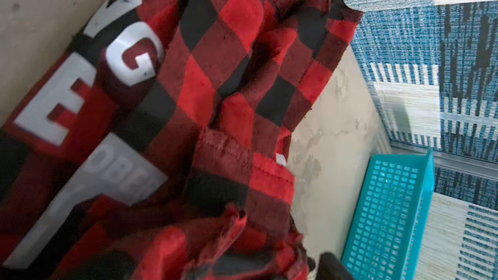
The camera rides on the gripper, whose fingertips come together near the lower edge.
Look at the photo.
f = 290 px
(1) Gripper pointing at the red-and-black buffalo-check flannel shirt at (182, 260) with under 1 cm of offset from its axis?
Solution: No.
